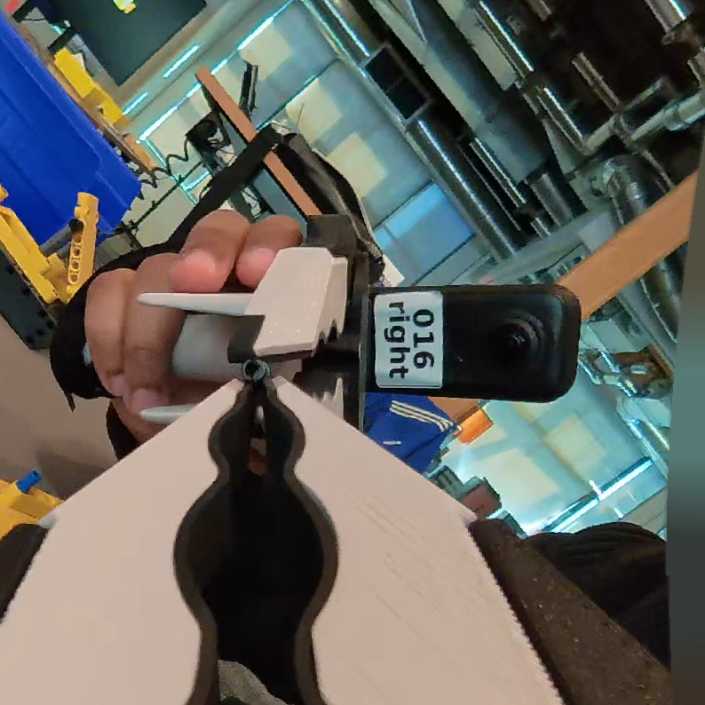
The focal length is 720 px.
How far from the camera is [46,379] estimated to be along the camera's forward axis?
0.419 metres

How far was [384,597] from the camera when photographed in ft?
0.269

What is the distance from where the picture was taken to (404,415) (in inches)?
95.33

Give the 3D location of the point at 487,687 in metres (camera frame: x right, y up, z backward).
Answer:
(0.014, -0.035, -0.071)

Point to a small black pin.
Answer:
(254, 368)

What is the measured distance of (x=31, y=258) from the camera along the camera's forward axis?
43.7 centimetres

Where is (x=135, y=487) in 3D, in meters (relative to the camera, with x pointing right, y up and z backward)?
(-0.031, -0.020, -0.097)

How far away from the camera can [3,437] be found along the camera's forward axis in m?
0.316

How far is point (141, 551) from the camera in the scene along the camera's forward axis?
0.278 feet

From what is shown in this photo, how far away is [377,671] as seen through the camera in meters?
0.072

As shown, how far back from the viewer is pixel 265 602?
44.3 centimetres
